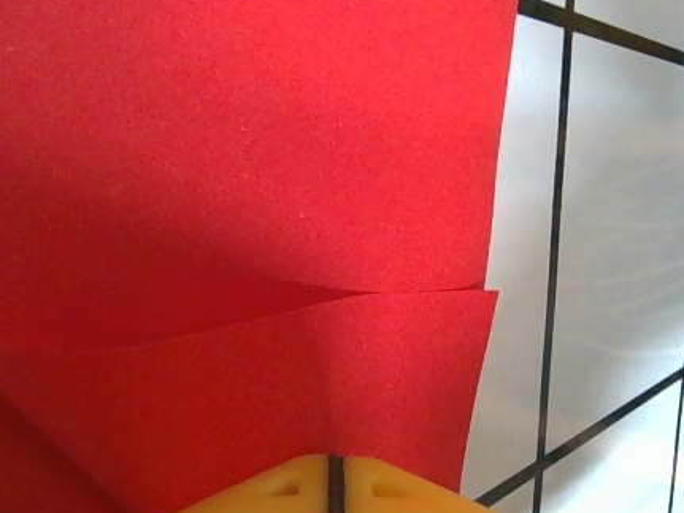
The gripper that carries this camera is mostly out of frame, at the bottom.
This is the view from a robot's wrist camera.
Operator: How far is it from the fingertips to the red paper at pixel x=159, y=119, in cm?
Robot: The fingertips are 5.9 cm from the red paper at pixel x=159, y=119.
